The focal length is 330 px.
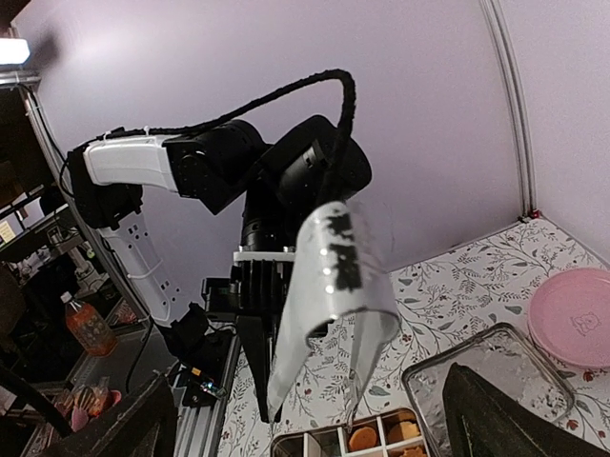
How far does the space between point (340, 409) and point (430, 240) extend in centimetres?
44.2

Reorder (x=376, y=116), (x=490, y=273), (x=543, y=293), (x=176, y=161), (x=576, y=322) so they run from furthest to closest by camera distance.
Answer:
(x=376, y=116) → (x=490, y=273) → (x=543, y=293) → (x=576, y=322) → (x=176, y=161)

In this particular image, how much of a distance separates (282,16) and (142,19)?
0.956 feet

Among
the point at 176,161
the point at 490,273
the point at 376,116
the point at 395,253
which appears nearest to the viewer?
the point at 176,161

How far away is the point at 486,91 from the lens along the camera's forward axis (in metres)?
0.571

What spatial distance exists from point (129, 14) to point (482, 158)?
2.677 feet

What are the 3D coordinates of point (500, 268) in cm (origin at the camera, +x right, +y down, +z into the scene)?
(36.3, 7.7, 52.8)

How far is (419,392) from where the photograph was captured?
383 millimetres

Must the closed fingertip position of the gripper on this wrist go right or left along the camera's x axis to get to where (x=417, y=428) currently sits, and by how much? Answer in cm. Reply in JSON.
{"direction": "right", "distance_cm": 13.0}

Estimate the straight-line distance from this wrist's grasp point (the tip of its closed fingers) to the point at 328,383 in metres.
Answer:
0.415

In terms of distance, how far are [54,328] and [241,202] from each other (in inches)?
118.32

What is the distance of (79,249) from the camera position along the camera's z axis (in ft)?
3.820

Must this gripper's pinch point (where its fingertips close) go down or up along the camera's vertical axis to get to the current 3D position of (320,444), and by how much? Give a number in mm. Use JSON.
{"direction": "down", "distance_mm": 220}

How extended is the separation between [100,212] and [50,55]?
51.1 cm

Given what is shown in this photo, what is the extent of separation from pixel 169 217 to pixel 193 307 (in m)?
0.271

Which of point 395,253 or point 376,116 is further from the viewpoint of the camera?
point 395,253

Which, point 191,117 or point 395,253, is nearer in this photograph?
point 191,117

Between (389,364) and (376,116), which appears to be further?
(376,116)

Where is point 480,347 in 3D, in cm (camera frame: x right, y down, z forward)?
(25.4, 17.5, 40.4)

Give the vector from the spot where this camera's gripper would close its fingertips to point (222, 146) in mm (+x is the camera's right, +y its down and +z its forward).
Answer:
(-73, -122, 176)

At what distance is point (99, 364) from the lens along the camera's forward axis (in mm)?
702

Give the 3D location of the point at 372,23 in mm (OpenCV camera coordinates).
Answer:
(125, -384, 524)

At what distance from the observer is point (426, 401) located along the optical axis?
36.7 cm

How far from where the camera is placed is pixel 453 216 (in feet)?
2.238

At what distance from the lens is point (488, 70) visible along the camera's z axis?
0.552 m

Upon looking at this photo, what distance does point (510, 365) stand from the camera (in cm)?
35.3

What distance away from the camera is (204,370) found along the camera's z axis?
54.0cm
